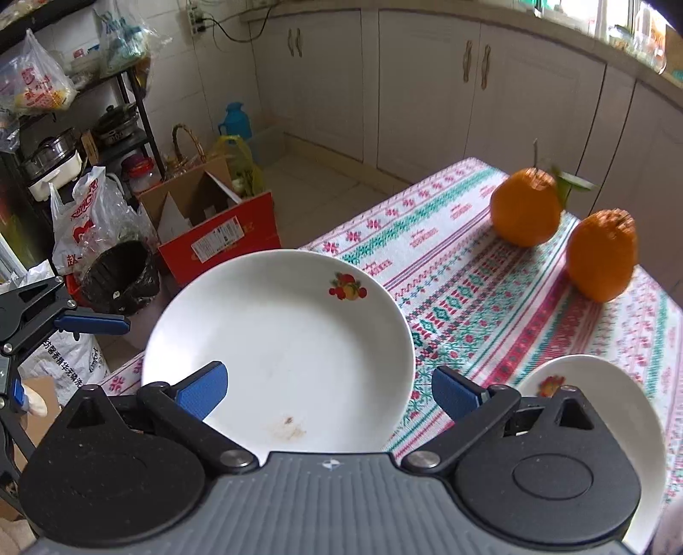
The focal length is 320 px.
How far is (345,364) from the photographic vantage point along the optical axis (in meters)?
0.22

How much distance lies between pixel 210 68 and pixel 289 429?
170.3cm

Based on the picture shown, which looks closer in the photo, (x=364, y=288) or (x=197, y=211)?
(x=364, y=288)

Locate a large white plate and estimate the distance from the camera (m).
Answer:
[278,341], 0.233 m

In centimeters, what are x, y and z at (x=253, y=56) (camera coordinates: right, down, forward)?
(-41.4, -126.6, 131.6)

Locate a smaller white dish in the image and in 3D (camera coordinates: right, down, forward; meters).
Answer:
(598,384), at (0.202, 0.069, 0.169)

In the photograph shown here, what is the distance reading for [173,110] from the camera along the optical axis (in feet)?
4.08

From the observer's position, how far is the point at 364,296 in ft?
0.76

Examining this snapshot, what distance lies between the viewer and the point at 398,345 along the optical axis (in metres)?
0.20

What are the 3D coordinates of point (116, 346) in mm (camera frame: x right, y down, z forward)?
(-674, 167, 826)

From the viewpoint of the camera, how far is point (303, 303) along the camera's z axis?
25.2cm

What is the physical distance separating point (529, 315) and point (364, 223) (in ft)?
0.60

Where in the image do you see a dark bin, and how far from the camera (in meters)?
(119, 273), 0.826 meters

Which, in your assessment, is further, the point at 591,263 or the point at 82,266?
the point at 82,266

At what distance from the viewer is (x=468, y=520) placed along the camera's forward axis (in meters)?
0.04

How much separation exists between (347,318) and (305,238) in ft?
3.20

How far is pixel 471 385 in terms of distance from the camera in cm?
10.2

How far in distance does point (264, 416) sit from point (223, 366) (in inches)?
3.44

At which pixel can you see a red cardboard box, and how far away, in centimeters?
(222, 238), 73.5 centimeters

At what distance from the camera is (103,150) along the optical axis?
0.99 meters

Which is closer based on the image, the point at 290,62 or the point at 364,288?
the point at 364,288
